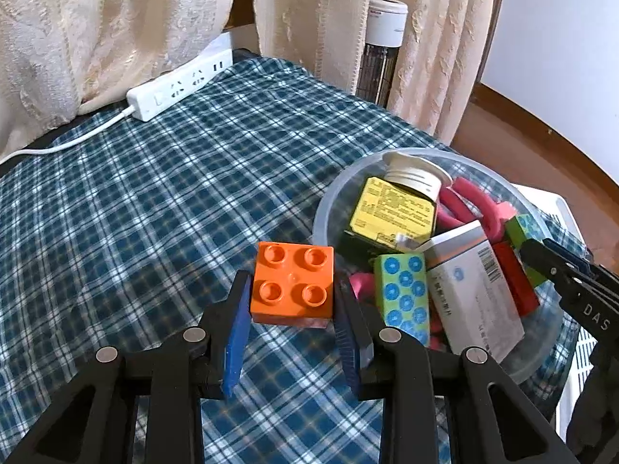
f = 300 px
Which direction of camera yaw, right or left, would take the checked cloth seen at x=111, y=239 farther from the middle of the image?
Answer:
right
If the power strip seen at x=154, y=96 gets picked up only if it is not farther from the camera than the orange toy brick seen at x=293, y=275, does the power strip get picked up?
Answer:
no
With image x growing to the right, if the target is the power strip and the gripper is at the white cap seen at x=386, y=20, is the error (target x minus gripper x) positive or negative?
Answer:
negative
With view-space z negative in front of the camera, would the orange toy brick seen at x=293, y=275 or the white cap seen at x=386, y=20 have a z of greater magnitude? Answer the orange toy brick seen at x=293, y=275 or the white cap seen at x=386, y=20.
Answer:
the white cap
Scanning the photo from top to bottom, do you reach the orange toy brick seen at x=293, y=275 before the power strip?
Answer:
no
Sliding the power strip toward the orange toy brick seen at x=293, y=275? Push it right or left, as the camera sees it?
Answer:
right
